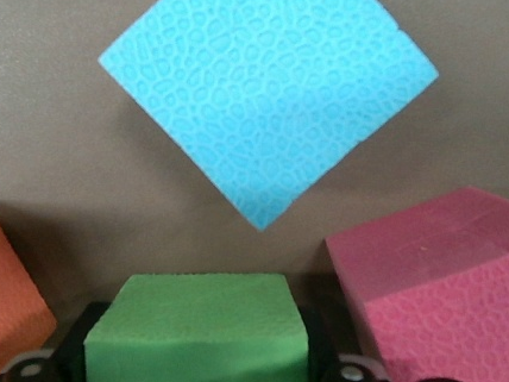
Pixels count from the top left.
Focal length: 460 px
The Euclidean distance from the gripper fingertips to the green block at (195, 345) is 4.2cm.
